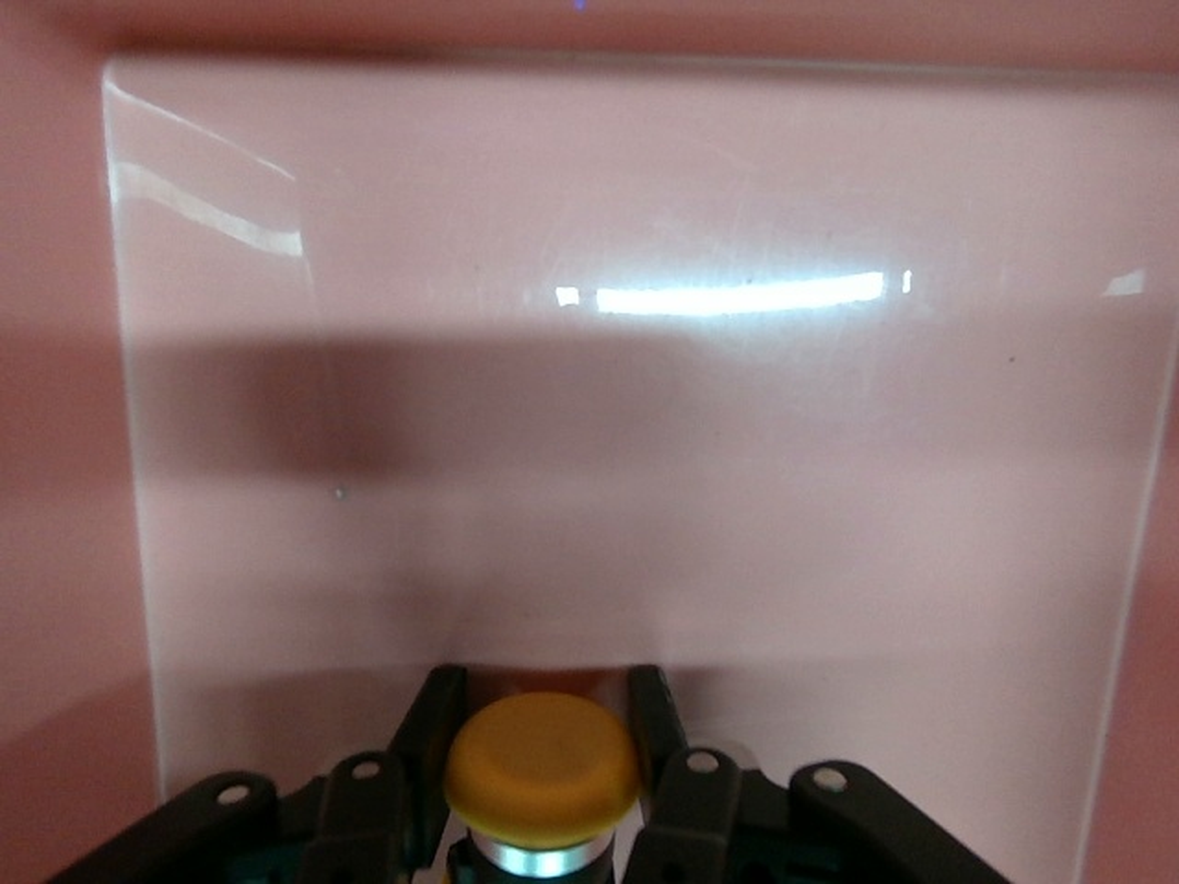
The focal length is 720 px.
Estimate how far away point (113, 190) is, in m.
0.138
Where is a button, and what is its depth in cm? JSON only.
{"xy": [546, 767], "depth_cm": 13.1}
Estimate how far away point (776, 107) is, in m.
0.135
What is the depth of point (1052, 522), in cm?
15.0
